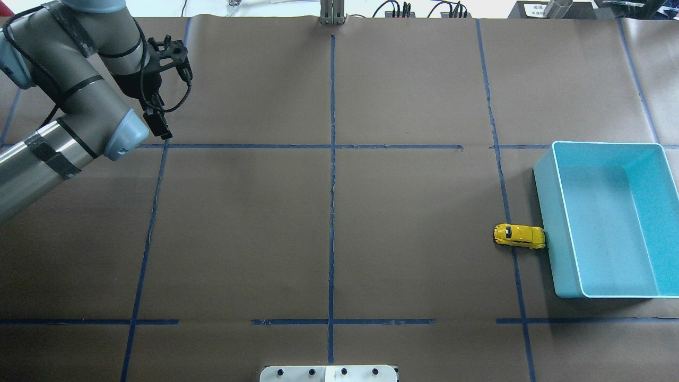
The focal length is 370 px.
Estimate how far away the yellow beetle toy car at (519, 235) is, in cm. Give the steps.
Endpoints: (493, 232), (545, 238)
True span ≈ 11.0 cm
Apparent span = √((545 - 493)² + (238 - 232)²) = 52 px
Distance from the camera = focal length × true span / apparent span = 370 × 11.0 / 52 = 78.3 cm
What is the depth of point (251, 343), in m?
0.740
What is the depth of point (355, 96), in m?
0.946
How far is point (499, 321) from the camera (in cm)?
75.9
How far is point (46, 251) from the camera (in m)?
0.797
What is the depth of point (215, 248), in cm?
80.7
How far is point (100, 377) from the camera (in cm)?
71.2
